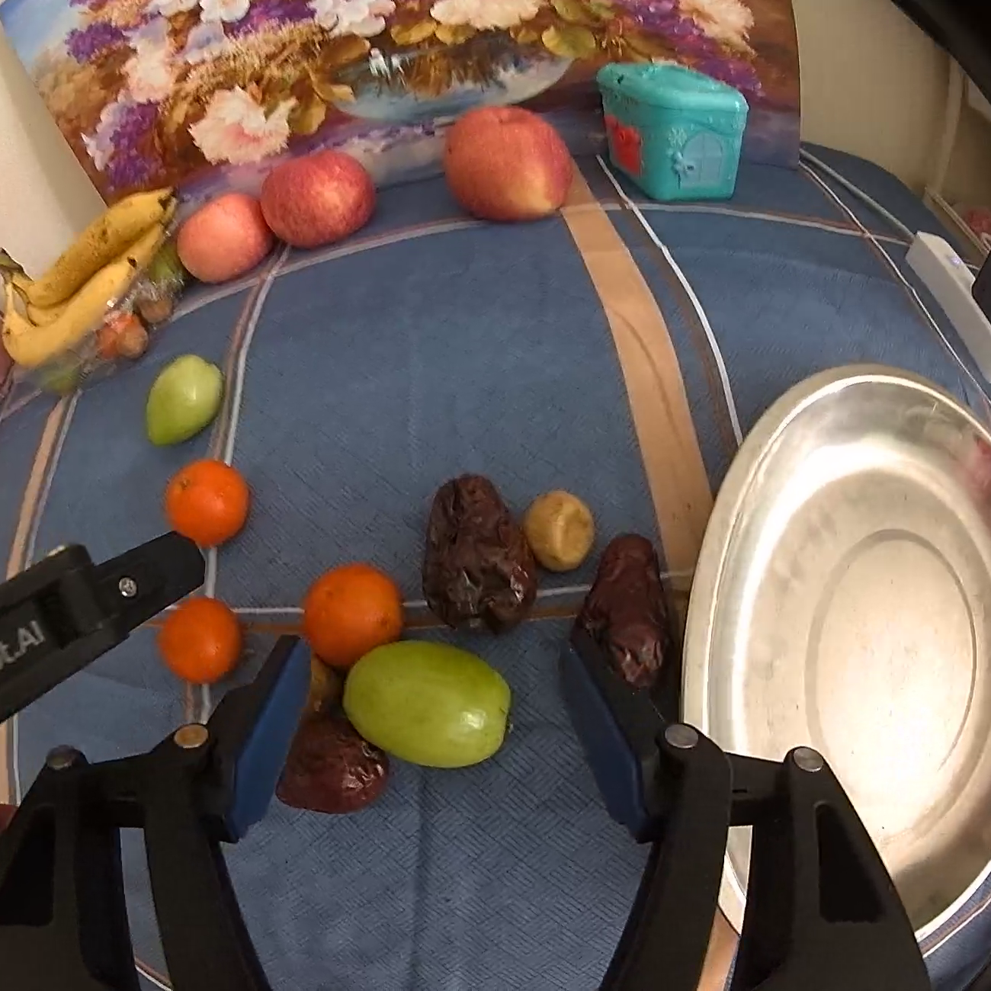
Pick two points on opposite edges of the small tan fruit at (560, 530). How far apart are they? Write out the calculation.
True span ≈ 2.7 cm
Edges: (546, 493), (575, 568)
Span in pixels = √((575 - 546)² + (568 - 493)²) = 80 px
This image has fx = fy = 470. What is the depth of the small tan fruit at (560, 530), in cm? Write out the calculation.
Depth = focal length × true span / span in pixels = 470 × 2.7 / 80 = 15.9 cm
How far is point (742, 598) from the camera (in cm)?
13.3
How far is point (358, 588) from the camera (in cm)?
15.3
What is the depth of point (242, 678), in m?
0.18
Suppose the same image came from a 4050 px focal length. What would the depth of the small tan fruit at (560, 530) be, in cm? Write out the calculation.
Depth = focal length × true span / span in pixels = 4050 × 2.7 / 80 = 136.7 cm
